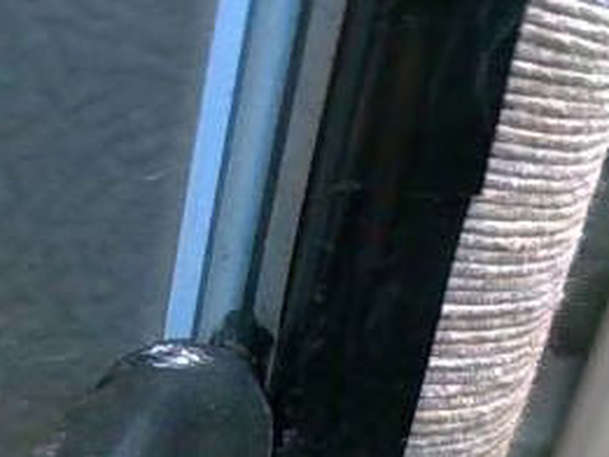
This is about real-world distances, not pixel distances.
How far is it from the spot at pixel (239,134) over to the spot at pixel (43,355)? 3.2 centimetres
At what distance from the camera does the spot at pixel (498,57) appear? 8.1 centimetres
What's the straight distance from the spot at pixel (498,57) over to the spot at pixel (99,434)? 4.5 centimetres
Check: the spot at pixel (150,57) nearer than 20 centimetres to camera? (yes/no) yes
What is the direct line distance between the spot at pixel (150,57) and the spot at pixel (521,362)? 5.0 centimetres
How far is the spot at pixel (43,355) beyond the spot at pixel (99,434) as seen from the camera? 2.6 centimetres
